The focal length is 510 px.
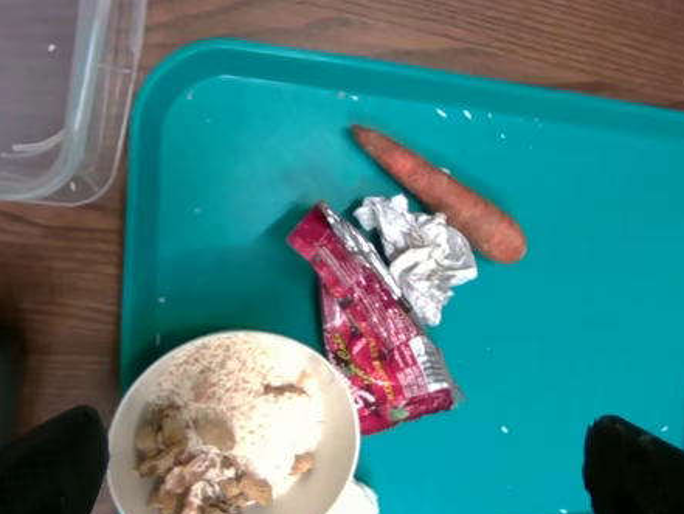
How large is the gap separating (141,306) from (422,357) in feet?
0.48

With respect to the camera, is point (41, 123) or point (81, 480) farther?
point (41, 123)

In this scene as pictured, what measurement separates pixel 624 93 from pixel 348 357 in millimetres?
257

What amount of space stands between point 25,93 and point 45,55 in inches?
0.83

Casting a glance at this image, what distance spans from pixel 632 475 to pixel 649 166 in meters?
0.33

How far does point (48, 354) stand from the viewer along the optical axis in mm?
260

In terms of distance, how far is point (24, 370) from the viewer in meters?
0.26

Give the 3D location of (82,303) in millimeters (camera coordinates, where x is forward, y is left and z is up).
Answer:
(262, 134, -24)

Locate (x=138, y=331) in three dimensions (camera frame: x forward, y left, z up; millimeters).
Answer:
(259, 104, -38)

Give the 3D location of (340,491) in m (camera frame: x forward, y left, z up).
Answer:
(0.254, 0.001, -0.119)

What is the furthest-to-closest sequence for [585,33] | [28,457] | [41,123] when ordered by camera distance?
[585,33], [41,123], [28,457]

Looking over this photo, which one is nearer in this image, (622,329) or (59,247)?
(59,247)

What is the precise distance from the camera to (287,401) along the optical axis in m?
0.28

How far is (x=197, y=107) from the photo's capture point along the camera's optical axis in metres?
0.26

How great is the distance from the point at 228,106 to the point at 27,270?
13.2 centimetres

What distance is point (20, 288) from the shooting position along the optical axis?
0.831 ft

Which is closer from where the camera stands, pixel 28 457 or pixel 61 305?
pixel 28 457

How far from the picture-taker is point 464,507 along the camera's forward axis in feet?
1.10

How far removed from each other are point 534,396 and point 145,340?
0.25 metres

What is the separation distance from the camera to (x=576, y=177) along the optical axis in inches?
12.98

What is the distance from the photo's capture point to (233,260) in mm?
276

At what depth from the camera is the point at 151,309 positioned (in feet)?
0.87

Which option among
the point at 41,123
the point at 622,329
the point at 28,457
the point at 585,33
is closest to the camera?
the point at 28,457
